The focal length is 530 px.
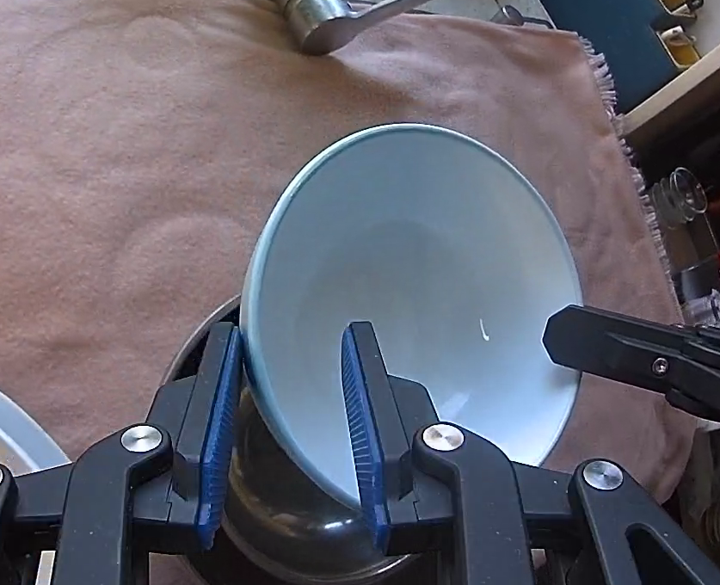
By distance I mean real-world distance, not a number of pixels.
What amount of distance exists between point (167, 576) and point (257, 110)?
0.26 m

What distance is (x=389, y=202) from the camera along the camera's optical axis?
0.15 metres

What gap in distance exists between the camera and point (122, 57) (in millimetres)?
260

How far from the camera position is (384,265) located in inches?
6.28

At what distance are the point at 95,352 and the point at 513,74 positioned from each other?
41.4cm

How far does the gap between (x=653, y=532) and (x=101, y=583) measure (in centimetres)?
7.4

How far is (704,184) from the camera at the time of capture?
0.52 m

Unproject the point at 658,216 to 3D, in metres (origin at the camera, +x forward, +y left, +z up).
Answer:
(0.496, -0.319, 0.066)

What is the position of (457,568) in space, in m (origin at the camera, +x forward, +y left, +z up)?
(0.063, -0.014, -0.037)

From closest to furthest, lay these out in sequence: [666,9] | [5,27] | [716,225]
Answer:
[5,27]
[666,9]
[716,225]

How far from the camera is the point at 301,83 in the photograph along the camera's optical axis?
1.029 feet

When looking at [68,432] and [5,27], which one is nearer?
[68,432]

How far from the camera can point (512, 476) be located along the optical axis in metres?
0.08

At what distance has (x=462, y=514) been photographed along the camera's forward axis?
0.07 metres

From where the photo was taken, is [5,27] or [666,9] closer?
[5,27]

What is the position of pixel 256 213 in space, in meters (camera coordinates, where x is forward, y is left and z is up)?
(0.275, 0.055, 0.041)

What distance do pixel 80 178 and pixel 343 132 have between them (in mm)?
167

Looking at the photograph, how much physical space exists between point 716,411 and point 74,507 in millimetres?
142

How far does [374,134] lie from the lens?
138mm

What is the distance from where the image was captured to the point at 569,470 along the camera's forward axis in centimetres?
34.8

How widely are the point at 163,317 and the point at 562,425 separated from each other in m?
0.18

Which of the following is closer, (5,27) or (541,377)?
(541,377)

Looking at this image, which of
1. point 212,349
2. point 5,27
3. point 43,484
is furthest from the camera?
point 5,27
